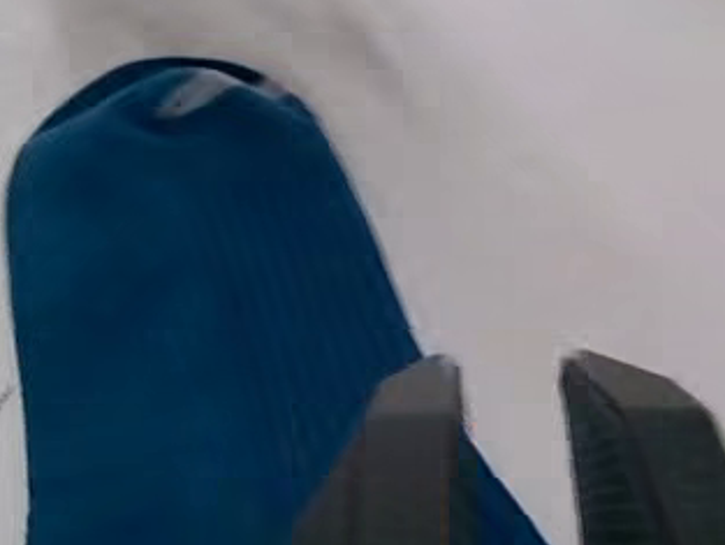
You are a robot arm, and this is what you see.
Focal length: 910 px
Question: Pick the nearer of the spot at (216, 98) and the spot at (12, 488).
Answer: spot at (12, 488)

Question: in the picture how much farther away the spot at (26, 86) is than the spot at (181, 219)
Give it in mm. Just the number.
Answer: 53

Question: Judging from the image, how far is the spot at (130, 369) from the spot at (216, 98) in mm? Just the number.
Answer: 78

Question: Verify: the spot at (130, 369) has smaller depth from the camera than the spot at (325, 497). Write 1 for yes and 0 for no.
Answer: 0

